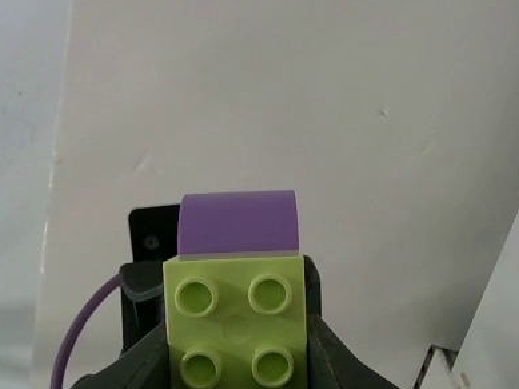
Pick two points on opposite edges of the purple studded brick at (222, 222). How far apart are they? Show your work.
Physical span ~ 3.1 cm
Opposite edges: (179, 224), (297, 220)
Apparent span = sqrt((297 - 179)**2 + (224 - 220)**2) = 118 px
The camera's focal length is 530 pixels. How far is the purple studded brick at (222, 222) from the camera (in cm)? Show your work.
Depth = focal length * physical span / apparent span = 530 * 3.1 / 118 = 13.9 cm
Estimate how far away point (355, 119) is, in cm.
63.0
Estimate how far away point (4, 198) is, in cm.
73.3
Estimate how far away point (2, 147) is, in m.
0.707
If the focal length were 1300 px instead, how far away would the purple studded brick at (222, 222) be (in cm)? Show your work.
Depth = focal length * physical span / apparent span = 1300 * 3.1 / 118 = 34.2 cm
